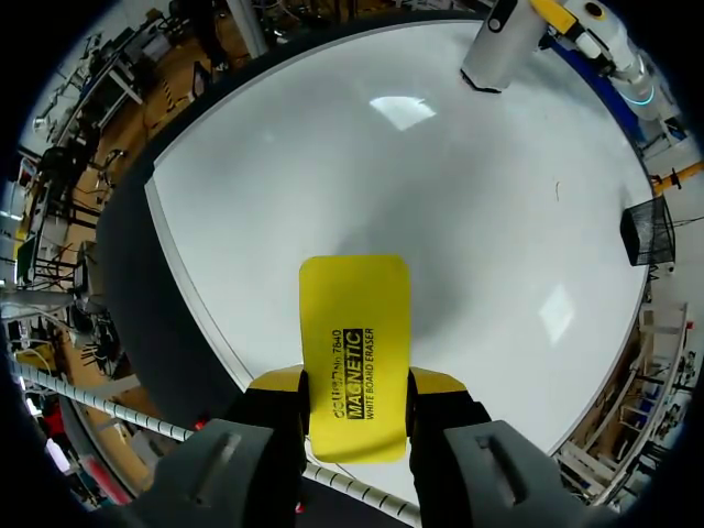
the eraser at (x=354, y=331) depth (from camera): 9.2 cm
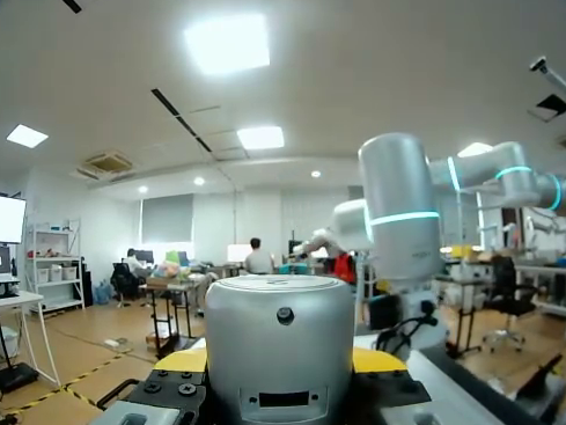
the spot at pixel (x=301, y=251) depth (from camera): 179.9 cm
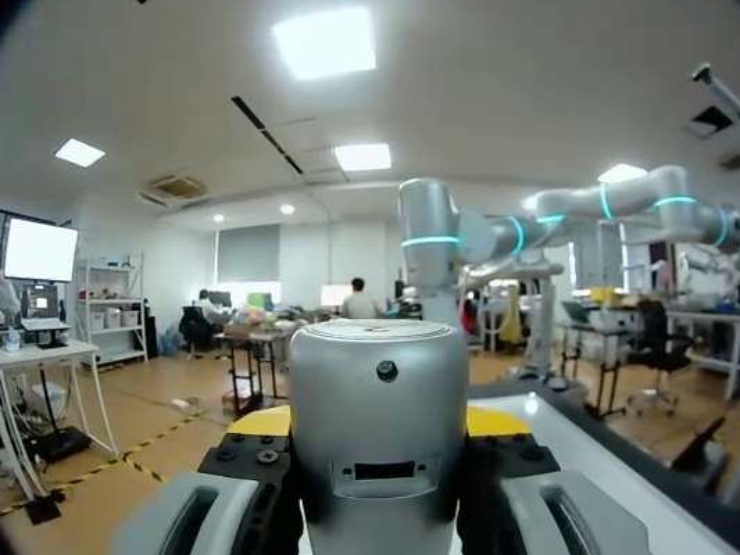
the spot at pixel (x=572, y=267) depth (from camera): 421.9 cm
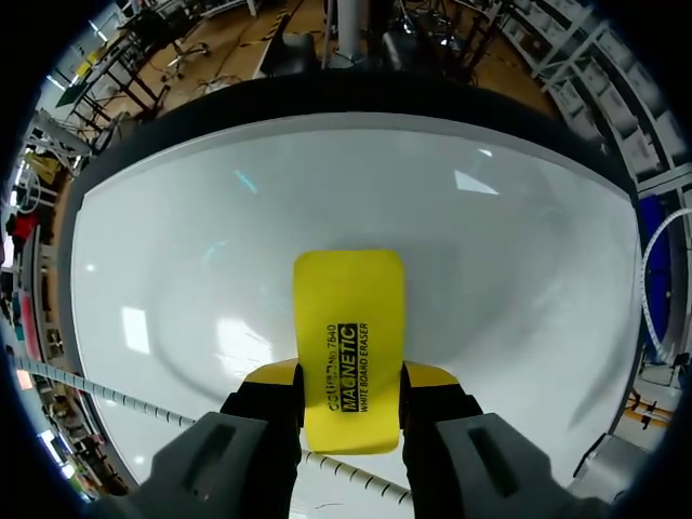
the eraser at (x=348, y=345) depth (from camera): 9.0 cm
